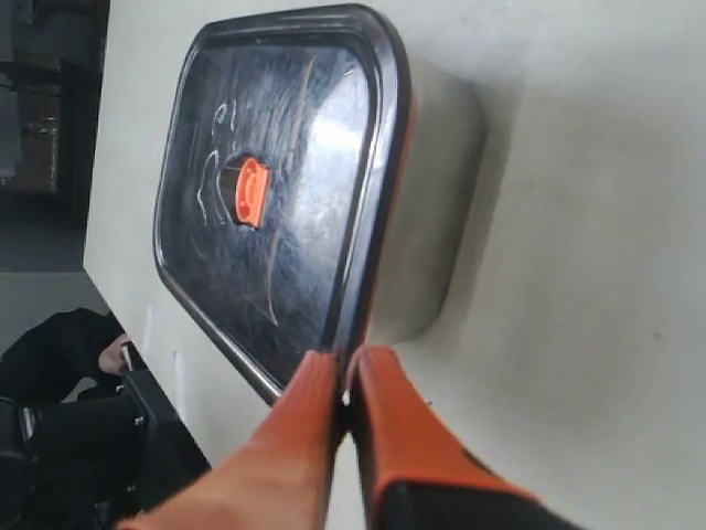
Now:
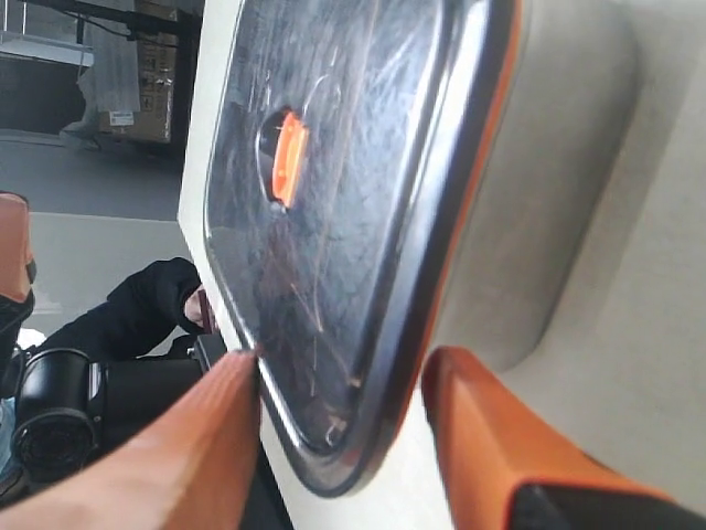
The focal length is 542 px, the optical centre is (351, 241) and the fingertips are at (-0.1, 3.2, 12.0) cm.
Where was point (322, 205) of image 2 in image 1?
[290, 221]
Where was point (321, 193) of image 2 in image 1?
[288, 213]
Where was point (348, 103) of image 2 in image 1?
[303, 152]
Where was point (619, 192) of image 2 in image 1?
[479, 205]
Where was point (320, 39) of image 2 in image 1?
[275, 108]
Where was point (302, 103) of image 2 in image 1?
[263, 151]
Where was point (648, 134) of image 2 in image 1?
[492, 166]
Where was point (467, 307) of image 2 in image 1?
[390, 287]
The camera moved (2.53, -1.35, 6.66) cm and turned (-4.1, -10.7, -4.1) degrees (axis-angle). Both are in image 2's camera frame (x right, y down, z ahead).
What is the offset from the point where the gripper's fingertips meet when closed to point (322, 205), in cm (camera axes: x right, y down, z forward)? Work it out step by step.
Same point in image 1: (290, 221)
Lens distortion: small
With the camera's turn undone = (290, 221) rotated by (4.1, 10.7, 4.1) degrees = (394, 181)
Parallax in x = 394 - 322 = 72 px
Pixels from centre = 394 - 351 = 43 px
Depth = (focal length · move right - pixels from centre · move ahead) / parallax = (542 · 2.53 - 43 · 6.66) / 72 = (1371.26 - 286.38) / 72 = 1084.88 / 72 = 15.1 cm
Right of the camera = (x - centre x) · depth / focal length = (322 - 351) · 15.1 / 542 = -0.8 cm
Down from the camera = (y - centre y) · depth / focal length = (205 - 241) · 15.1 / 542 = -1.0 cm
From the fingertips = (right, down, depth) - fingertips = (-0.8, -1.0, 15.1) - (-0.1, 3.2, 12.0) = (-0.7, -4.2, 3.1) cm
If I closed now, would that point be between the fingertips? no
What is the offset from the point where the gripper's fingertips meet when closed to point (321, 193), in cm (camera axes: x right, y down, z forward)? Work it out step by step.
Same point in image 1: (288, 213)
Lens distortion: small
With the camera's turn undone = (288, 213) rotated by (4.1, 10.7, 4.1) degrees = (393, 173)
Parallax in x = 393 - 321 = 72 px
Pixels from centre = 393 - 351 = 42 px
Depth = (focal length · move right - pixels from centre · move ahead) / parallax = (542 · 2.53 - 42 · 6.66) / 72 = (1371.26 - 279.72) / 72 = 1091.54 / 72 = 15.2 cm
Right of the camera = (x - centre x) · depth / focal length = (321 - 351) · 15.2 / 542 = -0.8 cm
Down from the camera = (y - centre y) · depth / focal length = (193 - 241) · 15.2 / 542 = -1.3 cm
From the fingertips = (right, down, depth) - fingertips = (-0.8, -1.3, 15.2) - (-0.1, 3.2, 12.0) = (-0.7, -4.5, 3.2) cm
If I closed now, would that point be between the fingertips? no
